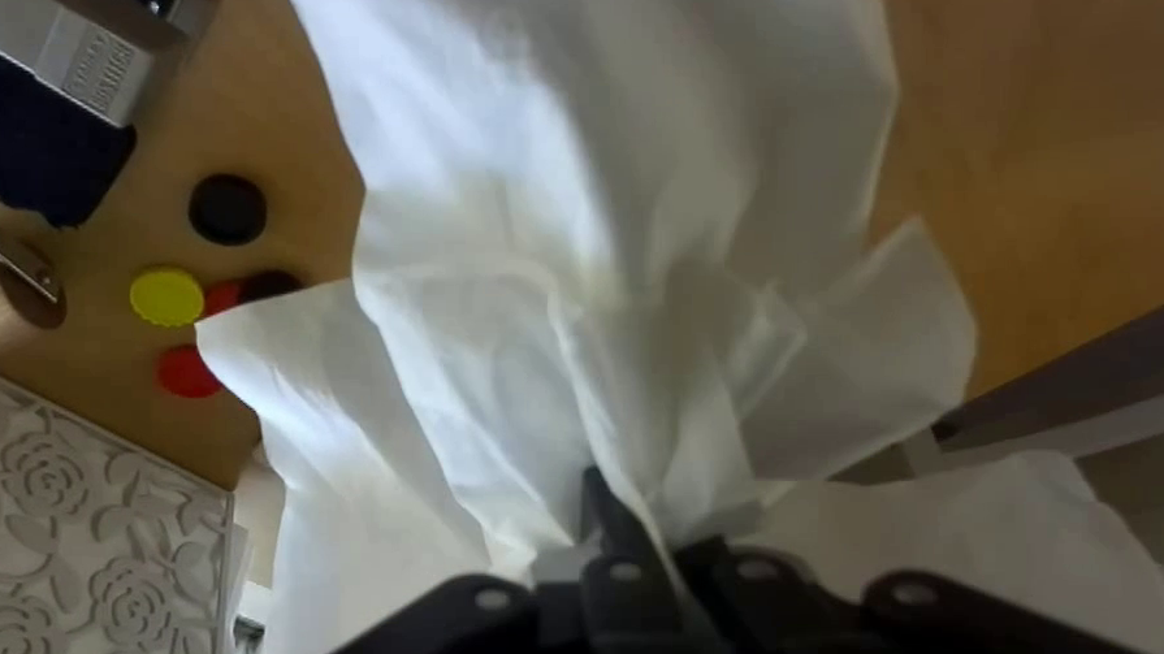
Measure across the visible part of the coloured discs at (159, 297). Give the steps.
Actual span: about 3.3 cm
Edges: (129, 297), (204, 297)
Span in pixels = 204 - 129 = 75 px
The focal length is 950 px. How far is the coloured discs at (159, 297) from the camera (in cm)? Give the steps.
Depth = focal length * actual span / span in pixels = 950 * 3.3 / 75 = 41.8 cm
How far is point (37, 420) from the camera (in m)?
0.45
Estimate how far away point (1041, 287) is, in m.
0.47
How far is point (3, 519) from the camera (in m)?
0.41
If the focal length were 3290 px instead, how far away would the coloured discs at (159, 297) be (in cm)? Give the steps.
Depth = focal length * actual span / span in pixels = 3290 * 3.3 / 75 = 144.8 cm
